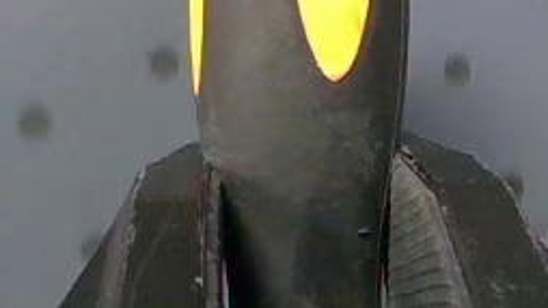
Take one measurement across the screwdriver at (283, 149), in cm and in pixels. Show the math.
Real span ~ 2.0 cm
Edges: (203, 151), (395, 147)
Span in the image = sqrt((395 - 203)**2 + (151 - 147)**2) = 192 px
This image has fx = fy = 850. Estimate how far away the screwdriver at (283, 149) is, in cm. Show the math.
Distance from the camera = focal length * real span / span in the image = 850 * 2.0 / 192 = 8.9 cm
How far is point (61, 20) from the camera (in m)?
0.143
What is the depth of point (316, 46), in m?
0.087
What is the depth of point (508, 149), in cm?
15.7
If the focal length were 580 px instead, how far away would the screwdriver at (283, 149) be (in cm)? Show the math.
Distance from the camera = focal length * real span / span in the image = 580 * 2.0 / 192 = 6.0 cm
